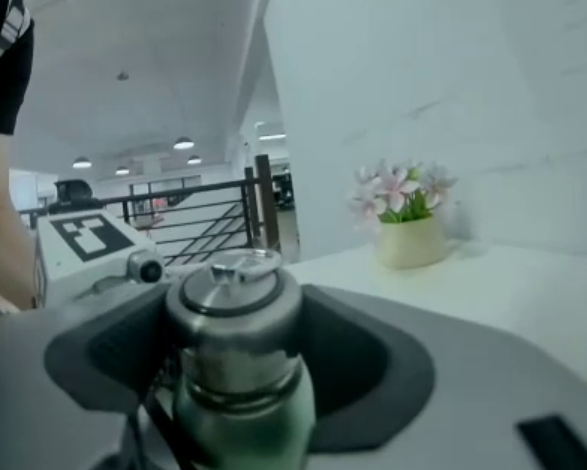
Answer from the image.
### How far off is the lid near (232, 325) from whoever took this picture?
3.6 in

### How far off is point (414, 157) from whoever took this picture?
20.5 in

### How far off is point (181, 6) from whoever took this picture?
65.2 in

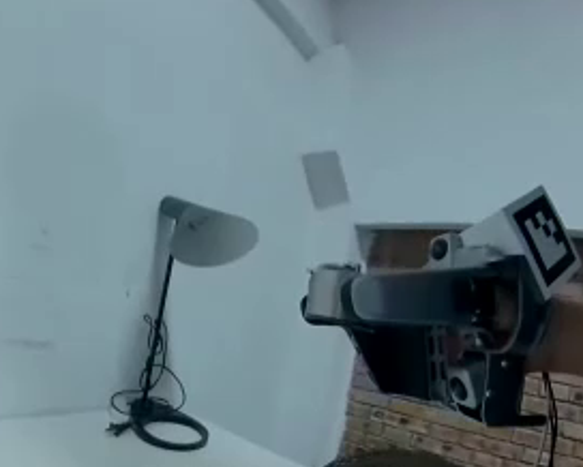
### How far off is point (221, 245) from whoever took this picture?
20.7 in

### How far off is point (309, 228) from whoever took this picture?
50.5 in

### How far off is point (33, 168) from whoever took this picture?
17.2 in

